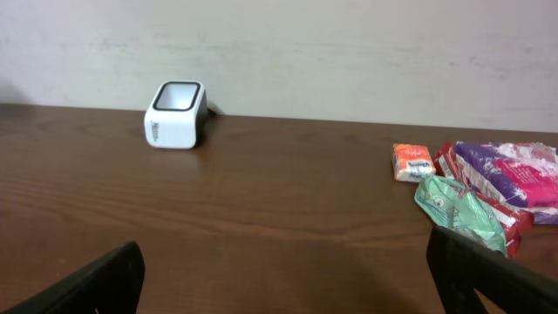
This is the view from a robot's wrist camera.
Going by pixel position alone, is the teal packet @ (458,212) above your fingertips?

Yes.

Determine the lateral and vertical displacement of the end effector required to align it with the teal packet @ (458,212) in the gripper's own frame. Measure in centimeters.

20.3 centimeters to the right; 11.8 centimeters down.

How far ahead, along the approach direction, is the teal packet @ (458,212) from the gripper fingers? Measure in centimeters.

19.1 centimeters.

